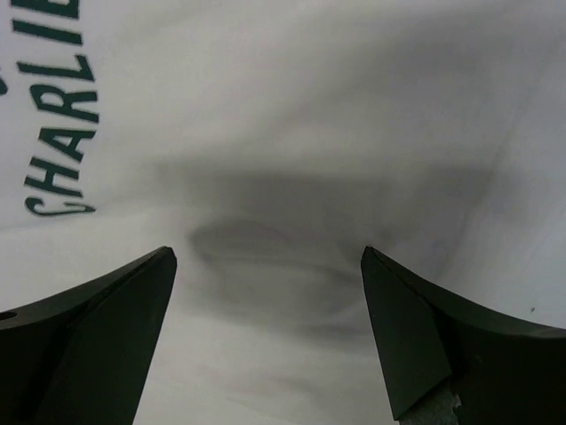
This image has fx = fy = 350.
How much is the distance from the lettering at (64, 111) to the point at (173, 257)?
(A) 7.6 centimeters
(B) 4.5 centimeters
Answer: (A) 7.6 centimeters
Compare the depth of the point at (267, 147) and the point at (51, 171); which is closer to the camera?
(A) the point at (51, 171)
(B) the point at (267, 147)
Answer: (B) the point at (267, 147)
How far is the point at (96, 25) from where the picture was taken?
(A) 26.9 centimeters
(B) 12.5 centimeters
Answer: (B) 12.5 centimeters
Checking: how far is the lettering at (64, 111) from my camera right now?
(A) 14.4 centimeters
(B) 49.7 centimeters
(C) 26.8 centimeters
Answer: (A) 14.4 centimeters
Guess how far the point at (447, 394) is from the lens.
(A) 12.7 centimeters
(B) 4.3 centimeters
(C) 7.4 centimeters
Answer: (C) 7.4 centimeters
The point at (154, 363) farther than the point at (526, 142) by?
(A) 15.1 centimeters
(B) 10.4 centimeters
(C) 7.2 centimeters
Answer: (B) 10.4 centimeters
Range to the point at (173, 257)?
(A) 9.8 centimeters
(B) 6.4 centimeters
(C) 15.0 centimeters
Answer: (C) 15.0 centimeters
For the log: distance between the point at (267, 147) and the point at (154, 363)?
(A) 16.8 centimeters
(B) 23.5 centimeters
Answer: (A) 16.8 centimeters
